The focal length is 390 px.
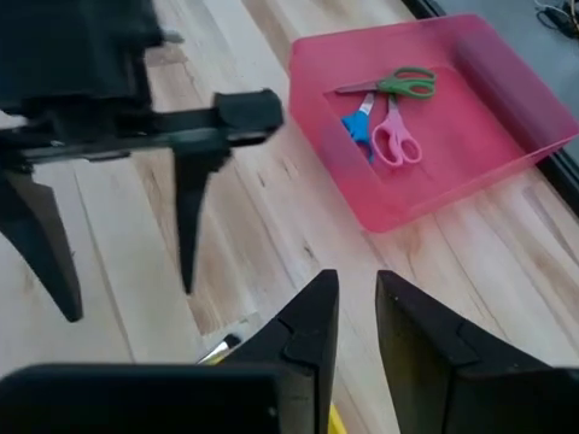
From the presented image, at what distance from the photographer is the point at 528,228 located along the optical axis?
0.388 meters

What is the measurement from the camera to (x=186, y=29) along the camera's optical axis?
1.410 ft

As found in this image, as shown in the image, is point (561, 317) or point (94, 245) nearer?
point (94, 245)

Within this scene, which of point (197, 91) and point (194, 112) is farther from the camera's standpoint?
point (197, 91)

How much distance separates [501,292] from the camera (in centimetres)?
34.6

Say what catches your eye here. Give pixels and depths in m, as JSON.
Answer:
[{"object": "red tray", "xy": [442, 169], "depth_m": 0.401}, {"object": "scissors", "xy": [392, 124], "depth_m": 0.401}]

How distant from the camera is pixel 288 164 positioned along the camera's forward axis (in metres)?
0.371

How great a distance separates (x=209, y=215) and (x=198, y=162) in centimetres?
13.8

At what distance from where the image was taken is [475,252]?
362 mm

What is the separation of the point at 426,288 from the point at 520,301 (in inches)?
3.77

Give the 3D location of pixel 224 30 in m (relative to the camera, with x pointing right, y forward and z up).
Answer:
(-0.070, 0.441, 0.206)

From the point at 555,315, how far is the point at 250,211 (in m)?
0.297

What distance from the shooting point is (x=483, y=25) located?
0.431 meters

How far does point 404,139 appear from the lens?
0.397 metres

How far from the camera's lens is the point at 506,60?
42.6 centimetres

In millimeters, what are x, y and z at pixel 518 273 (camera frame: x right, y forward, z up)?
(221, 360, -54)

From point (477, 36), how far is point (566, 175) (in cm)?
19.0

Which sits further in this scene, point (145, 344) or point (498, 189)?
point (498, 189)
